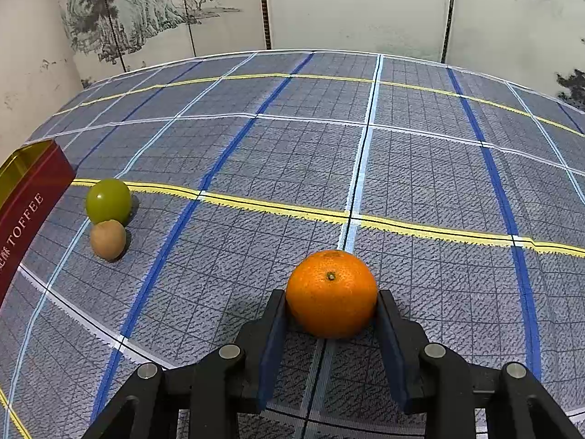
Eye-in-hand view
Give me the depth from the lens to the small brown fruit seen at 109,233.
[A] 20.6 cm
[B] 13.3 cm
B
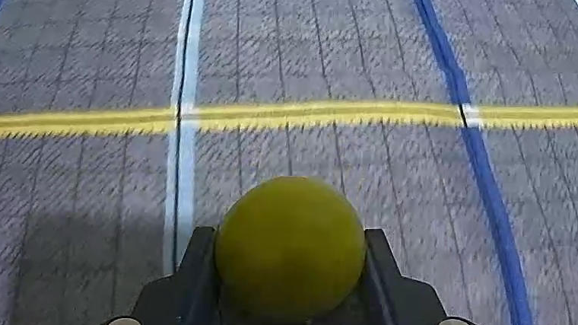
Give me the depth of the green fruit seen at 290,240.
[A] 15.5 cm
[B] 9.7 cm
B
